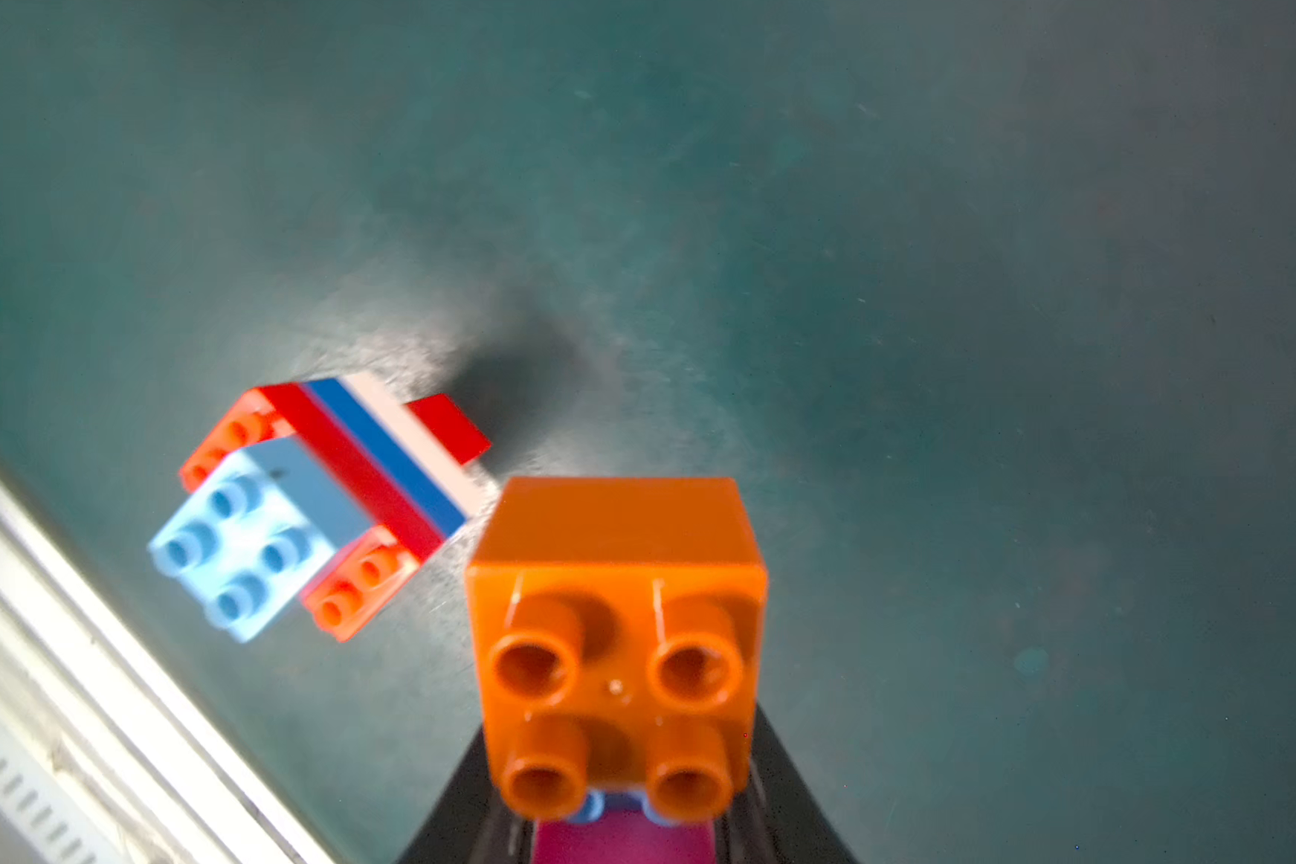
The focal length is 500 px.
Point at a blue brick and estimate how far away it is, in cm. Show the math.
Pixel: (253, 536)
Endpoints: (206, 480), (304, 585)
Apparent size = √((304 - 206)² + (585 - 480)²) = 144 px
Actual size ≈ 3.2 cm
Distance = focal length · actual size / apparent size = 500 · 3.2 / 144 = 11.1 cm
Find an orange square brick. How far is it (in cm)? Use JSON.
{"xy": [615, 582], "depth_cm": 5.5}
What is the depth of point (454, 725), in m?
0.25
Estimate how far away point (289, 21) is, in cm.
21.8
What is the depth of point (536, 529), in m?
0.06
